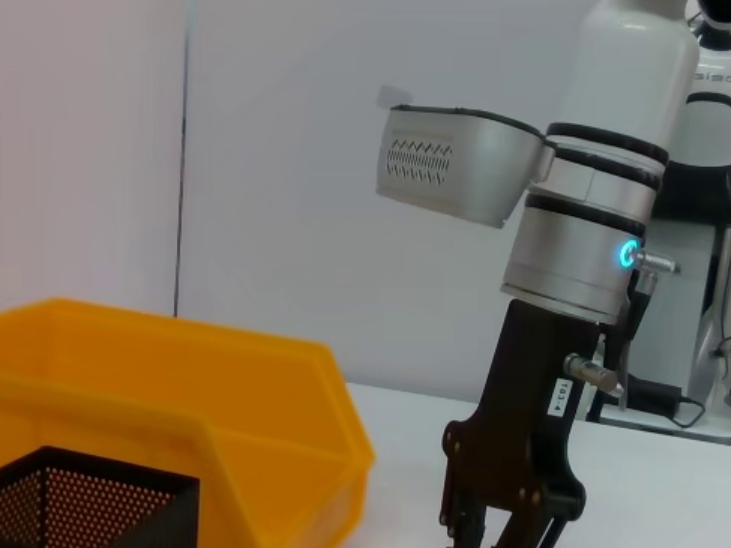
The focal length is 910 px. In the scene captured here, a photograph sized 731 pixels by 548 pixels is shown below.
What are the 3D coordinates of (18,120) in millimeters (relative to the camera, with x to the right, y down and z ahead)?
(-236, -104, 641)

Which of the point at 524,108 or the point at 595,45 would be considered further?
the point at 524,108

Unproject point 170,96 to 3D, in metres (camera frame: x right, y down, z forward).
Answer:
(-0.174, -0.159, 0.833)

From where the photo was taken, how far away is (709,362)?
95.96 inches

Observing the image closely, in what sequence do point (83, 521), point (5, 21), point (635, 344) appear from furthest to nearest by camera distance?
point (635, 344) → point (5, 21) → point (83, 521)

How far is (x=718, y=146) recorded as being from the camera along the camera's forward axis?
223.0 centimetres

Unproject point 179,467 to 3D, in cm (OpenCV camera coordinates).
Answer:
(-8.1, 8.4, 40.0)

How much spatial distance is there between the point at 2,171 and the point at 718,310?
217.6 cm

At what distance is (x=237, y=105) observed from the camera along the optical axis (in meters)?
0.847

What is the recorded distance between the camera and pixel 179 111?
0.853 m

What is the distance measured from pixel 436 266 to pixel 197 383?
0.340 metres

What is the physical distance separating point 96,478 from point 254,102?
532mm

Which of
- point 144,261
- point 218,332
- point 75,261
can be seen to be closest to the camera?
point 218,332

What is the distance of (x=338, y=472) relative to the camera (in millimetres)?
510

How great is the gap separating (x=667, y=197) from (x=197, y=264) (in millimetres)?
1742

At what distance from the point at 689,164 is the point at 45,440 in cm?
211.3

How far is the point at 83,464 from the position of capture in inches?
14.54

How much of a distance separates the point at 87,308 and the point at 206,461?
201mm

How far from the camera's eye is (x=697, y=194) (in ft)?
7.549

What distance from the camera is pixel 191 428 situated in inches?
15.41

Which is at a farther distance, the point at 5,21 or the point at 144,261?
the point at 144,261

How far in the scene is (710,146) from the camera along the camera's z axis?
7.339ft

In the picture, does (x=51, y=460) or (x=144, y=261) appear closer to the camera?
(x=51, y=460)
